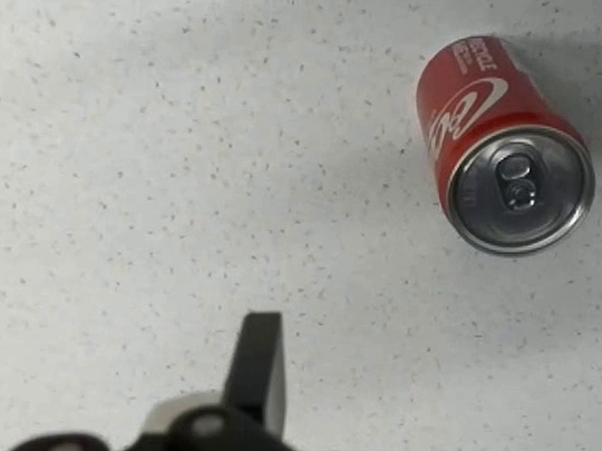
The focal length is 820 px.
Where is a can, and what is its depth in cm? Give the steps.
Position in the image: (512, 163)
Edges: (438, 194), (549, 105)
Span in the image = sqrt((549 - 438)^2 + (194 - 105)^2) = 142 px
Physical span ≈ 4.8 cm
Depth = focal length * physical span / span in the image = 820 * 4.8 / 142 = 27.7 cm
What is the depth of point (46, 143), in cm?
38.7
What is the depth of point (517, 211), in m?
0.289
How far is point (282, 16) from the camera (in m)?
0.357
